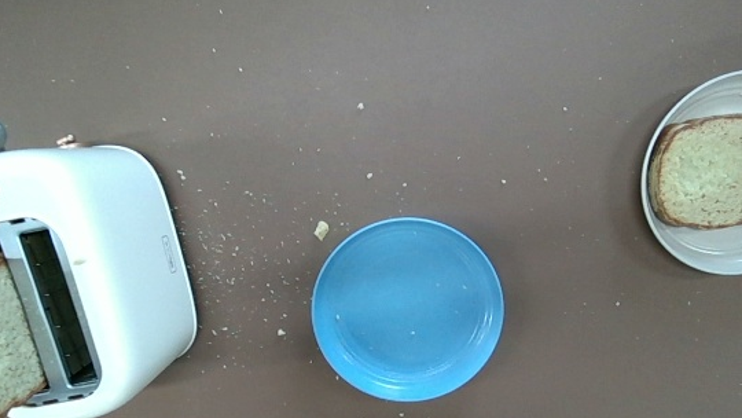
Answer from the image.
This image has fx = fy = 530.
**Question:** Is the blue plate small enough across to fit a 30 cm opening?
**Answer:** yes

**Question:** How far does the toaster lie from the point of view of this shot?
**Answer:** roughly 40 cm

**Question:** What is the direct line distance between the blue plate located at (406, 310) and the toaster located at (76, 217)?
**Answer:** roughly 32 cm

